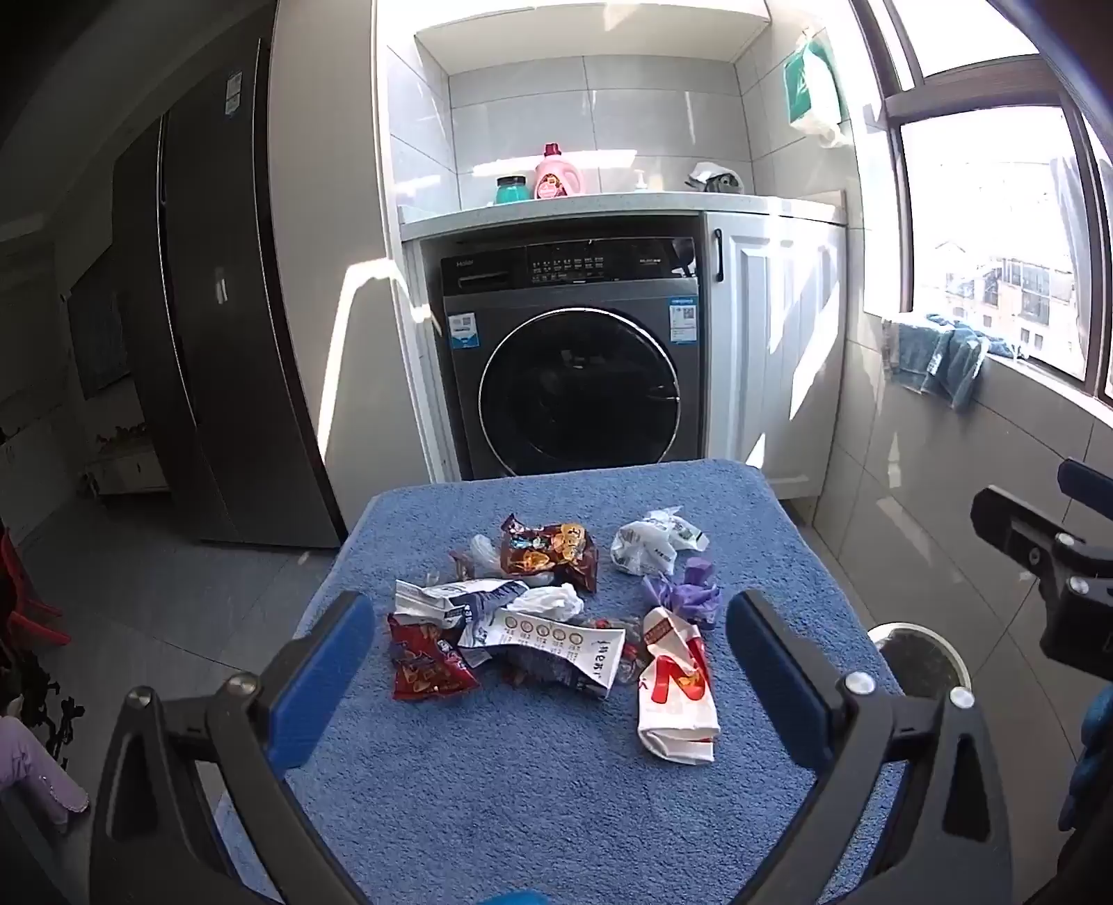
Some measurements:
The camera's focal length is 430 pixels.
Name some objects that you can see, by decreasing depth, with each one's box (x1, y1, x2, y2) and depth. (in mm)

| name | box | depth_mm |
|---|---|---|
| pink detergent bottle | [534, 143, 583, 199] | 1208 |
| black washing machine | [441, 237, 704, 479] | 940 |
| white plastic wrapper | [611, 507, 710, 576] | 432 |
| white plastic bag | [470, 534, 504, 578] | 430 |
| red snack wrapper | [500, 514, 598, 593] | 429 |
| white plastic wrapper | [505, 583, 584, 622] | 350 |
| purple plastic bag | [642, 558, 721, 630] | 332 |
| red snack wrapper | [387, 615, 479, 700] | 322 |
| white plastic wrapper | [458, 607, 626, 698] | 312 |
| white plastic wrapper | [394, 579, 528, 629] | 299 |
| white red paper bag | [638, 607, 720, 764] | 251 |
| blue cloth | [286, 460, 901, 905] | 243 |

